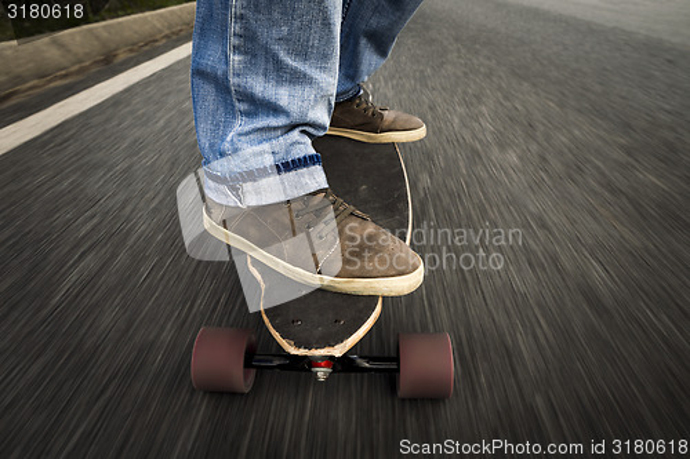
From the camera, how far is the rolled denim cuff at <267, 188>?
[1] 0.163 m [2] 0.325 m [3] 0.649 m

3

For this image, determine the depth of the skateboard.
[1] 0.583 m [2] 0.843 m

1

If I drew a straight line from the shoe sole at <320, 280> to the brown sneaker at <320, 244>, how long would it be?
[1] 0.046 m [2] 0.033 m [3] 0.023 m [4] 0.065 m

1

How far does the shoe sole at <320, 280> lie from the point of view of this shot?
[1] 0.309 m [2] 1.155 m [3] 0.598 m [4] 0.160 m

3

